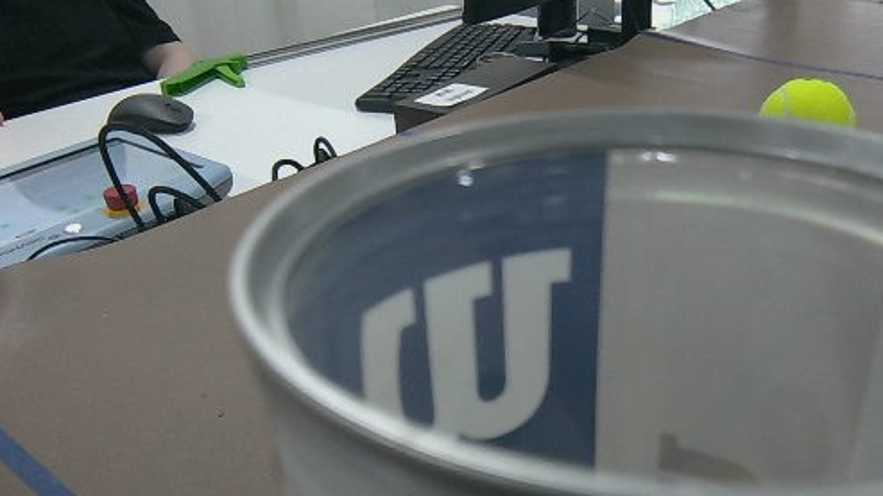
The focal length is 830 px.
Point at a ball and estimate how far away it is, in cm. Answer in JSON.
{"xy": [819, 101], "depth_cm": 59.5}
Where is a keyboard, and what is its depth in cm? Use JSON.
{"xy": [448, 56], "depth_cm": 126.9}
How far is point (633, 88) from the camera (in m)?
0.817
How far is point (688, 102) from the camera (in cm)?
77.6
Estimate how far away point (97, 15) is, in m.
1.488
